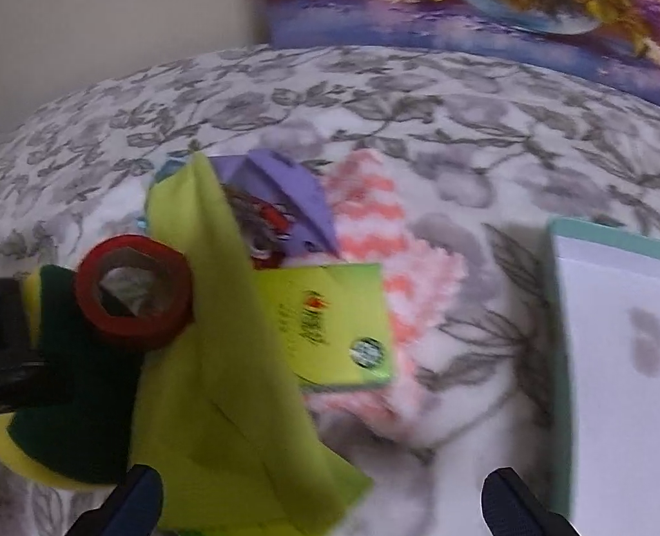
the point at 227,322 depth value = 0.139 m
Euclidean the point at 359,531–the point at 84,54 = 0.769 m
camera proximity the point at 405,286 vs the point at 247,431 = the point at 247,431
the point at 84,54 distance from viewpoint = 0.524 m
